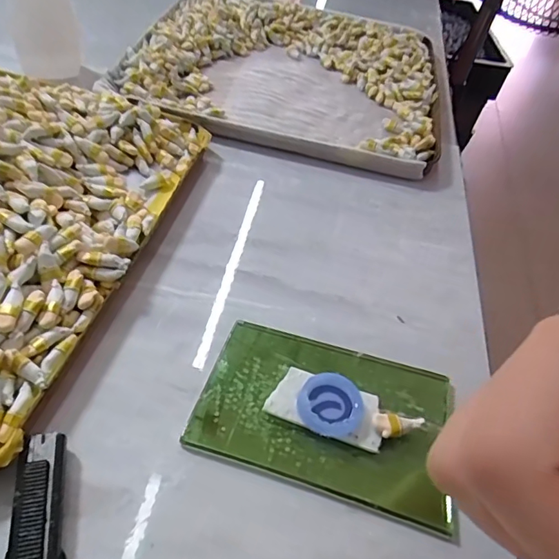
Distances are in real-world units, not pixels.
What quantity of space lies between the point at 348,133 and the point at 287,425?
0.24 meters

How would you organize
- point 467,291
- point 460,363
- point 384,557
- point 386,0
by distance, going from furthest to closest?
point 386,0
point 467,291
point 460,363
point 384,557

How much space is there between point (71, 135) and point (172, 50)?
14.2 cm

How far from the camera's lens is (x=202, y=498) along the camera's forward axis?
17.3 centimetres

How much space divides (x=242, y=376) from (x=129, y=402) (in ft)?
0.16

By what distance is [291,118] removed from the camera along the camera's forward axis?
0.36 metres

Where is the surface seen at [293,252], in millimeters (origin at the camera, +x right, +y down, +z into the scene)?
(8, -15, 271)

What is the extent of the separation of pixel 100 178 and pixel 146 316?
91 mm

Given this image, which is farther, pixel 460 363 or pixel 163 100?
pixel 163 100

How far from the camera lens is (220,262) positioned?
0.836ft

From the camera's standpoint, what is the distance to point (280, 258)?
0.27 m

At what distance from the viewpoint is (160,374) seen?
0.20 m

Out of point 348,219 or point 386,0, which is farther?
point 386,0

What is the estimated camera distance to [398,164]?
32.6 cm

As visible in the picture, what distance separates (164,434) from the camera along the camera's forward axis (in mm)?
186

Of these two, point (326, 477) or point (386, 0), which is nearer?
point (326, 477)

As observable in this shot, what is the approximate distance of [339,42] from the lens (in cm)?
44.5

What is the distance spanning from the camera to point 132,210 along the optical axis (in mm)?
257

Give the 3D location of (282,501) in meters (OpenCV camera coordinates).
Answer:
(0.001, 0.083, 0.177)

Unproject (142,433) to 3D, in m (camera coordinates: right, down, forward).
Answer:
(-0.054, 0.061, 0.184)

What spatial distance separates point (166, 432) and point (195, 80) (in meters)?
0.28

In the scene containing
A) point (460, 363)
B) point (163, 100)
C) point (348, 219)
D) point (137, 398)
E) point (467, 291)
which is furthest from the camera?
point (163, 100)

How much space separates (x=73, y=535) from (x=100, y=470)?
0.89 inches
